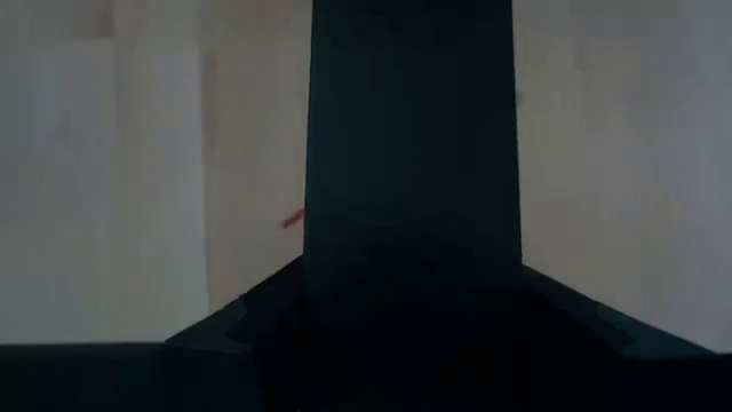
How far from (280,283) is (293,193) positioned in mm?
98

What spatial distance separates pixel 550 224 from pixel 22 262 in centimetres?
26.1

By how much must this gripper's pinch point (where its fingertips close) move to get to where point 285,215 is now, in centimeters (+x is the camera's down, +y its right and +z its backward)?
(-1.5, -5.1, -6.9)

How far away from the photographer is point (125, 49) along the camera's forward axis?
0.631 feet

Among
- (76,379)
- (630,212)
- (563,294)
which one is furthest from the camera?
(630,212)

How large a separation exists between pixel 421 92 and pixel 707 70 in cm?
16.5

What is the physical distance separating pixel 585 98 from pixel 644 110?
27mm

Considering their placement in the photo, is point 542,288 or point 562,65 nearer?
point 542,288

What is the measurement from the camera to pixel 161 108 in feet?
0.617

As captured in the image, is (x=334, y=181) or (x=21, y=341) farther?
(x=21, y=341)

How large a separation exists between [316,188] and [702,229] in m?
0.178

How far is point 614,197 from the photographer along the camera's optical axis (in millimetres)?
167

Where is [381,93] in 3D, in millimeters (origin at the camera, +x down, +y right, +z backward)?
(-28, 3, -91)

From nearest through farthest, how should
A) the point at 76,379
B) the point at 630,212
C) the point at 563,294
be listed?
the point at 76,379
the point at 563,294
the point at 630,212

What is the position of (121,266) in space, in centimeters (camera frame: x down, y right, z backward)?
(2.9, -12.3, -18.3)

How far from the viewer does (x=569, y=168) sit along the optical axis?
0.557 ft

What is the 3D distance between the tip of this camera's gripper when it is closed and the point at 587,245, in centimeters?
10.4

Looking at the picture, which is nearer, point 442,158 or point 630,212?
point 442,158

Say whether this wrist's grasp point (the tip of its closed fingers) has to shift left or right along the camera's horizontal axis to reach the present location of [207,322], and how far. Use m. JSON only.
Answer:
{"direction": "left", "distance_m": 0.040}

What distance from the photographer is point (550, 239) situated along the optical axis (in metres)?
0.168

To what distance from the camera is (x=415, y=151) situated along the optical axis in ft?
0.296

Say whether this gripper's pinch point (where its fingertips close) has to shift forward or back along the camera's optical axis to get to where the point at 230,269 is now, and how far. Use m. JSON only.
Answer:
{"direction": "forward", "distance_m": 0.069}

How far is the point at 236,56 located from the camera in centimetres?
18.7

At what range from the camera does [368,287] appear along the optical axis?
0.287 ft

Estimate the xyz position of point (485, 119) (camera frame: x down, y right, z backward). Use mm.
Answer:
(-22, 29, -92)

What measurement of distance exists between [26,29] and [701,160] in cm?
34.3

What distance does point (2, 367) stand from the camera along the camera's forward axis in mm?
36
